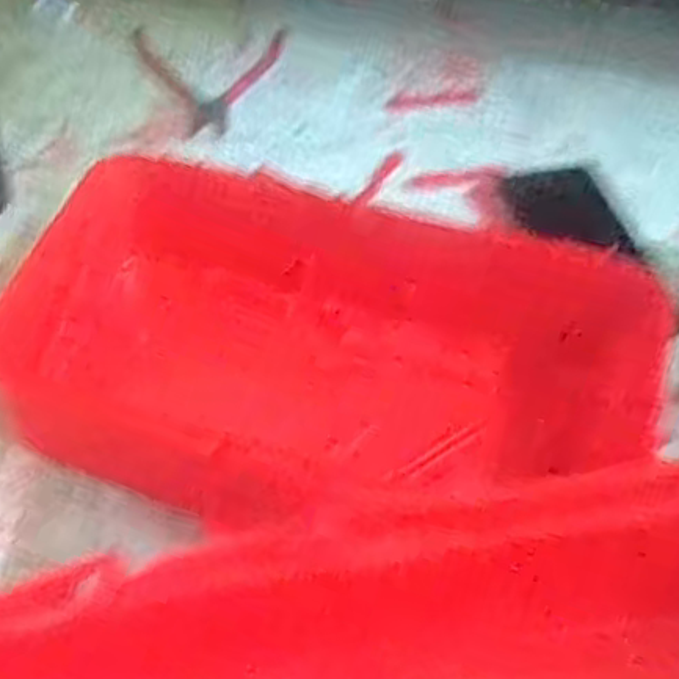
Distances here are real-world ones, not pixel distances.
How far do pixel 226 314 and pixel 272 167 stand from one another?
0.18 meters

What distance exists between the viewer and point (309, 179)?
28.31 inches

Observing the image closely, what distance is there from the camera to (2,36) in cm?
76.3

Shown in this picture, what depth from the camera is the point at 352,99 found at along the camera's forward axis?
2.570 ft

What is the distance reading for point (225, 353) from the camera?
0.58 meters

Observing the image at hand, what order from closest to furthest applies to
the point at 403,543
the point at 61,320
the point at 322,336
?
1. the point at 403,543
2. the point at 61,320
3. the point at 322,336

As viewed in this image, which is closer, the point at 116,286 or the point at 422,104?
the point at 116,286

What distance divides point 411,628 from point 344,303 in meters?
0.36

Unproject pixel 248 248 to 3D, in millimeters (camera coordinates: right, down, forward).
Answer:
(-60, -57, 602)

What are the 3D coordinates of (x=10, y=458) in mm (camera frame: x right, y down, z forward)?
(-195, 70, 521)

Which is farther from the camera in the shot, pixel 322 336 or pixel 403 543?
pixel 322 336

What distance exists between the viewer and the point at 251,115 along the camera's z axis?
0.76m

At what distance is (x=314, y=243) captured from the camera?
0.61 m

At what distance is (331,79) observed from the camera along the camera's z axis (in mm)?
798

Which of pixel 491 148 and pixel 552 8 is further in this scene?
pixel 552 8

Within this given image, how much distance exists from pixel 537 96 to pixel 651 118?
0.09m

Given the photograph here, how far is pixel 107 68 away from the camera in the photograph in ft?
2.55

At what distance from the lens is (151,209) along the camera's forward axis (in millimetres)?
577

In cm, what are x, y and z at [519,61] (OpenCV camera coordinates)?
(14.7, -23.0, 85.4)

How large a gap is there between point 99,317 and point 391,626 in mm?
339

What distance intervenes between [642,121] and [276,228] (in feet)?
1.09

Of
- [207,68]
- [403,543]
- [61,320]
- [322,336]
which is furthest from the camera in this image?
[207,68]

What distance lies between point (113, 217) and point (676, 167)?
1.388 feet
